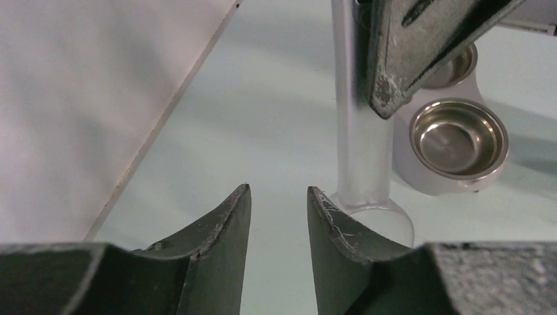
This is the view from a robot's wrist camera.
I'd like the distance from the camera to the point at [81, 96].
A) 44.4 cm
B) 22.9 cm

A)

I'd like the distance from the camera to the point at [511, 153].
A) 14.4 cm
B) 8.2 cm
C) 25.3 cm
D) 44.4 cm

D)

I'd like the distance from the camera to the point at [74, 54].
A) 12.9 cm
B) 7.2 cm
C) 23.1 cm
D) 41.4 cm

D)

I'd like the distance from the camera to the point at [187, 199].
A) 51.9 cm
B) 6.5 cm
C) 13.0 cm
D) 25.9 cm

A)

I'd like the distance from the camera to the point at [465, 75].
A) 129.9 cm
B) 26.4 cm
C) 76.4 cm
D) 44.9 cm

D)

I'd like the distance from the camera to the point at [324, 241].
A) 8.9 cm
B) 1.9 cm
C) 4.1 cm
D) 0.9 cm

A)

